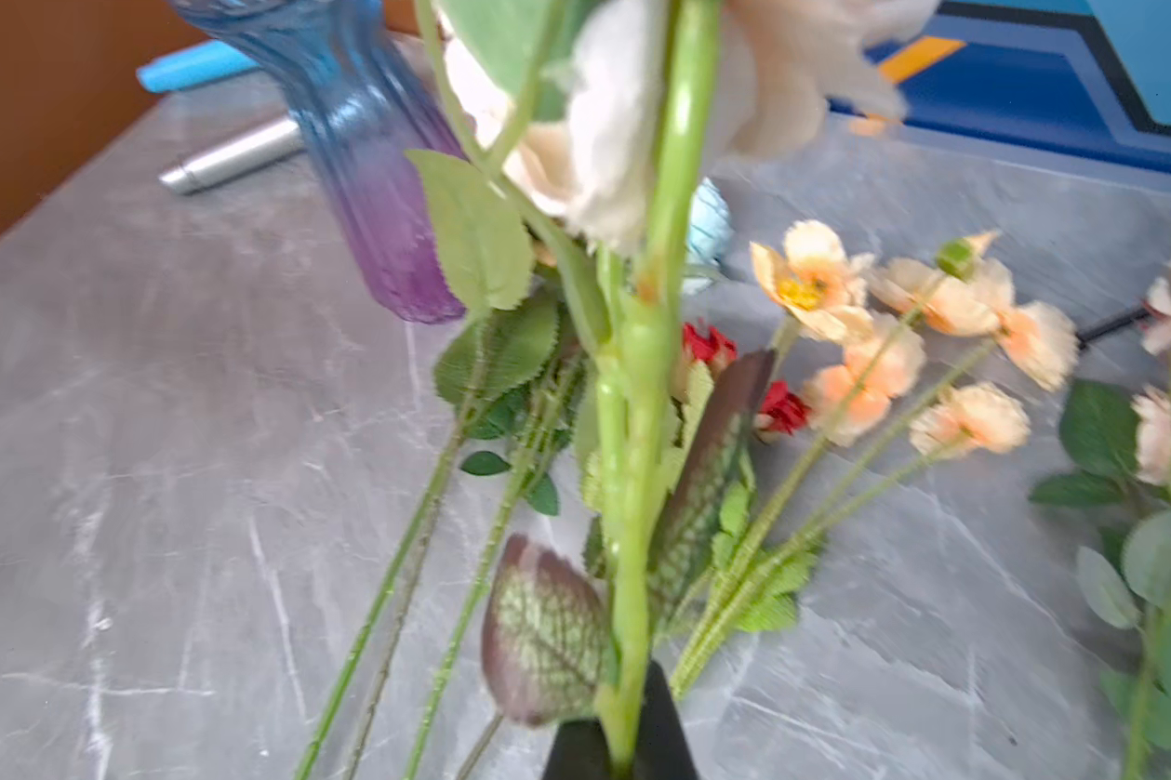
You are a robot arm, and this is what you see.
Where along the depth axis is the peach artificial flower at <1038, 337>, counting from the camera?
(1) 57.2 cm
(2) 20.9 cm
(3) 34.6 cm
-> 3
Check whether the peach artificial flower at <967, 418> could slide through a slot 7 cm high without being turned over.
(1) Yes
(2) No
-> 1
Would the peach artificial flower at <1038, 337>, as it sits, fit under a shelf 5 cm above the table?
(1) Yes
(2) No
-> 1
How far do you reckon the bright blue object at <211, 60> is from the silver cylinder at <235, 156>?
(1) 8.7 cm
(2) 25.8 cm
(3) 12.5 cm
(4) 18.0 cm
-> 4
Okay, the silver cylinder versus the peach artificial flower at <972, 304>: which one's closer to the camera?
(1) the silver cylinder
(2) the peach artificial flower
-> 2
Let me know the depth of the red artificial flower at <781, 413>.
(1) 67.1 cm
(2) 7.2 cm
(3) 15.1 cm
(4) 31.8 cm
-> 4
